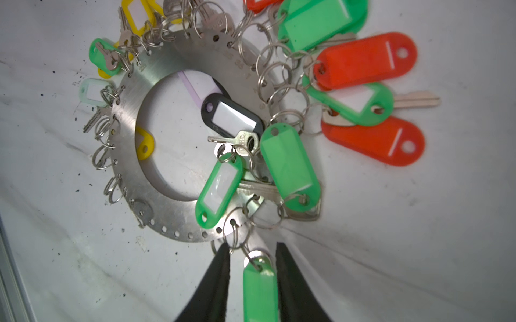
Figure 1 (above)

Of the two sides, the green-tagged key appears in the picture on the right.
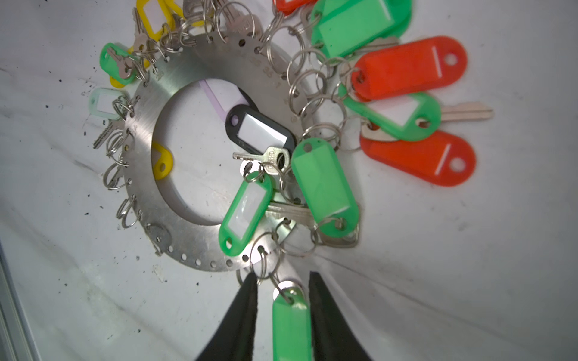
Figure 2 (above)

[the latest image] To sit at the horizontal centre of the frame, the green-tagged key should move left.
